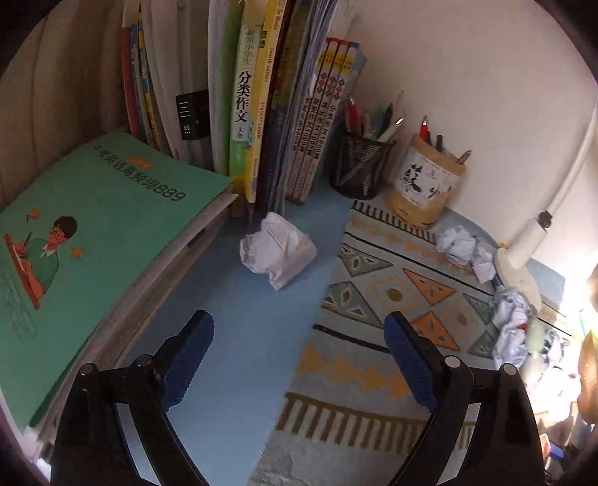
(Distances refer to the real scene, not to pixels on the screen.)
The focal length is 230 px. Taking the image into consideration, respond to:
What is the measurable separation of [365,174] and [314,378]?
277 mm

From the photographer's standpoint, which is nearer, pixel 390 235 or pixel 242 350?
pixel 242 350

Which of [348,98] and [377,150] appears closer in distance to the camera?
[348,98]

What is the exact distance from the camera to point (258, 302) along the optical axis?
0.604 ft

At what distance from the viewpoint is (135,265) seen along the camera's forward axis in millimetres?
124

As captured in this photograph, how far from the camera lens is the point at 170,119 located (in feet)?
0.616

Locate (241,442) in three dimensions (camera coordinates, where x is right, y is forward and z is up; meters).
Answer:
(-0.035, 0.105, -0.124)

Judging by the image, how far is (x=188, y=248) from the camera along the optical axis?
0.565 feet

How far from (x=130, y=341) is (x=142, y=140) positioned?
0.244 meters

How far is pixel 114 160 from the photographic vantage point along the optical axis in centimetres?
17.4

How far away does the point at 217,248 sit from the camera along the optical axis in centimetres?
21.4

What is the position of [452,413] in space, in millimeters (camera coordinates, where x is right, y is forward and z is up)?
(45, 42, -48)

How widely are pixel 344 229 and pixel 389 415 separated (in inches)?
8.23

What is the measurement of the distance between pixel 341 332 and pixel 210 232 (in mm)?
146

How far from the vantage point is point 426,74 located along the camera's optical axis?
23.1 centimetres

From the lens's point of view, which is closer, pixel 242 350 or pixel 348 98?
pixel 242 350

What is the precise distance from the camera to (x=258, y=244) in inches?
6.97
